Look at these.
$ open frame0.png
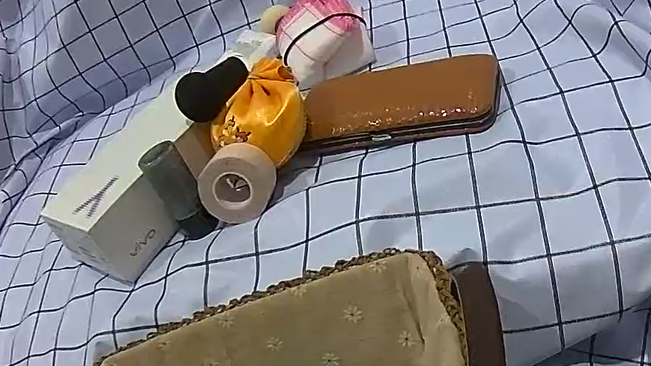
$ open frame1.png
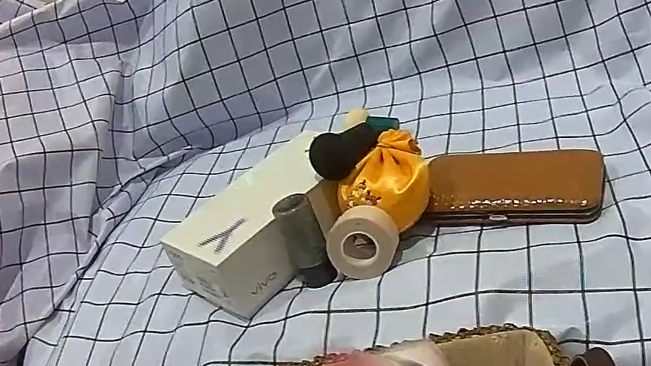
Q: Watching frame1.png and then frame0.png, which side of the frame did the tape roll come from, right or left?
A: right
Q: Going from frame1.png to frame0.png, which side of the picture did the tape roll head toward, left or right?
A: left
